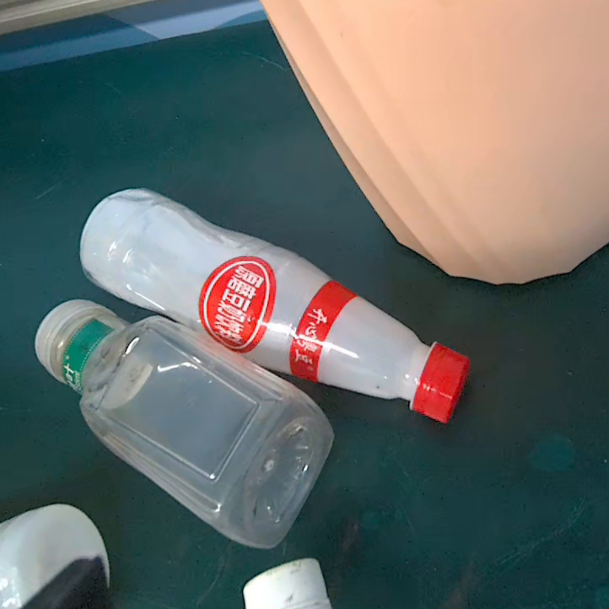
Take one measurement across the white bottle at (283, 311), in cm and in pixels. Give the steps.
Real size ≈ 20.0 cm
Edge pixels: (89, 219), (459, 396)
Size in pixels = √((459 − 89)² + (396 − 219)²) = 410 px
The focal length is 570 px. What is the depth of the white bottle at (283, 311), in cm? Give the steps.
Depth = focal length × real size / size in pixels = 570 × 20.0 / 410 = 27.8 cm
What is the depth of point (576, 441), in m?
0.251
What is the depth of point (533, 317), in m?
0.283
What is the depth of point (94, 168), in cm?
40.8
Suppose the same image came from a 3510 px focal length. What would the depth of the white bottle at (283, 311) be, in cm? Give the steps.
Depth = focal length × real size / size in pixels = 3510 × 20.0 / 410 = 171.2 cm
